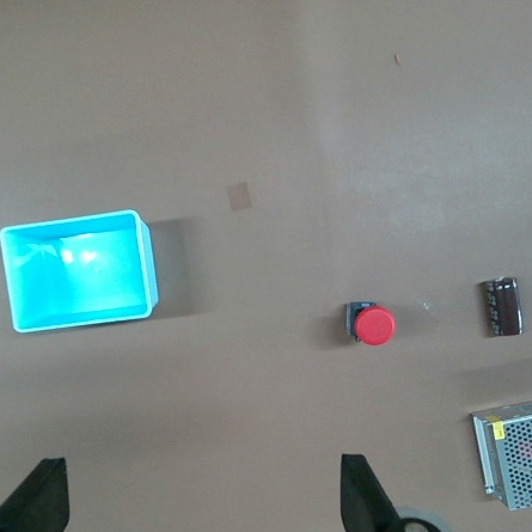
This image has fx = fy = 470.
Give the depth of the red button at [371, 324] relative to the camera. Use mm.
about 453 mm
Give the depth of the small dark cylinder at [502, 309] relative to the camera. Use mm.
about 500 mm
Give the depth of the cyan bin at [77, 270] relative to the camera. Use mm.
about 538 mm
